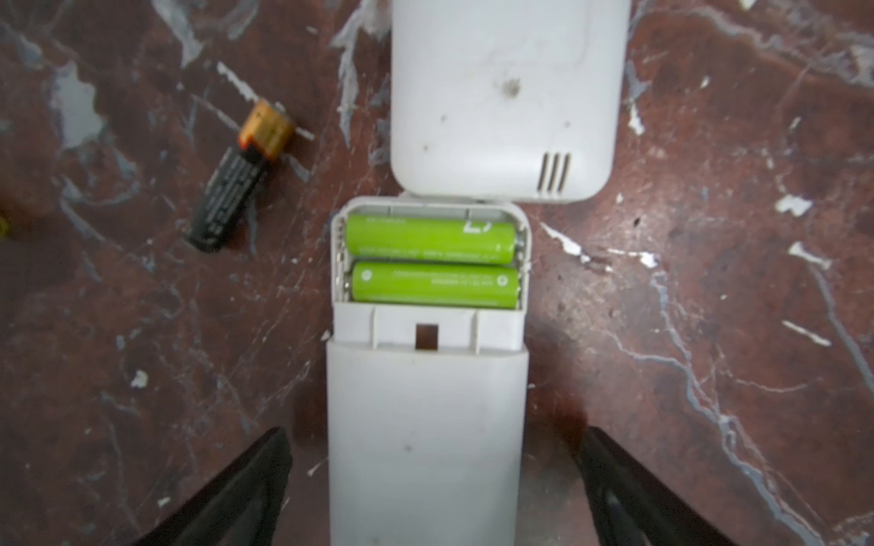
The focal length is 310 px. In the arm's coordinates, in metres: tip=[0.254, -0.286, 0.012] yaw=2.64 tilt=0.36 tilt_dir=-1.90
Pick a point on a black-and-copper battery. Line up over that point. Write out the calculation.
Black-and-copper battery: pixel (247, 164)
Spot straight below the gripper: (432, 449)
Gap right in the picture ≈ -0.048 m
Gap up in the picture ≈ 0.079 m
Picture right, in the arm's axes = (cos(yaw), sin(yaw)) = (cos(2.64), sin(2.64)) = (-0.877, 0.481)
Picture up, in the arm's axes = (-sin(yaw), cos(yaw)) = (-0.481, -0.877)
Move = gap right · picture right + gap up · picture up = -0.048 · (-0.877, 0.481) + 0.079 · (-0.481, -0.877) = (0.004, -0.092) m
Target = tip + move = (0.254, -0.286) + (0.004, -0.092) = (0.258, -0.378) m
Distance to move = √(0.004² + (-0.092)²) = 0.092 m
Lined up already (within 0.02 m)? 0.092 ≥ 0.02, so no
